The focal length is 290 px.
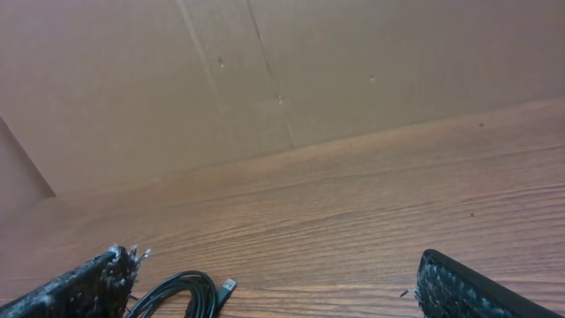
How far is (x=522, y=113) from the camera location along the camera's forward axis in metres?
0.49

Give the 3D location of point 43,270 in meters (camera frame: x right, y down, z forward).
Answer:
(-0.436, 0.209, 0.523)

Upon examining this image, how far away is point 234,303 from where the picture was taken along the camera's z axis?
1.063ft

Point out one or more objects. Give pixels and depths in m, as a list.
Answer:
- brown cardboard wall [282, 71]: 0.592 m
- USB plug [228, 289]: 0.339 m
- coil [181, 296]: 0.358 m

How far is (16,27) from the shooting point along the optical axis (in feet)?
2.22

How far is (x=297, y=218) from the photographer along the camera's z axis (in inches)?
16.74

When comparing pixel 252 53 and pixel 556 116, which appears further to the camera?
pixel 252 53

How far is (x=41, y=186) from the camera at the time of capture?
3.040 feet

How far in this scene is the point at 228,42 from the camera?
0.59m

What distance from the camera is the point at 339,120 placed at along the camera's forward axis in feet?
2.01

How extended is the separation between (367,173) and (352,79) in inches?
8.08

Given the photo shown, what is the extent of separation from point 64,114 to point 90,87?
0.439 feet

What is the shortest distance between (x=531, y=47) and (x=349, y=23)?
0.31 meters

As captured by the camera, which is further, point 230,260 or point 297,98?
point 297,98

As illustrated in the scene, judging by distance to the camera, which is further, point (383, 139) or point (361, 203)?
point (383, 139)

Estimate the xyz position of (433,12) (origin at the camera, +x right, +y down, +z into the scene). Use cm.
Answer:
(26.6, -25.0, 49.0)

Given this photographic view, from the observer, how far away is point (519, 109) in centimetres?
50.1

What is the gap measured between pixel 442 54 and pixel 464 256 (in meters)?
0.39
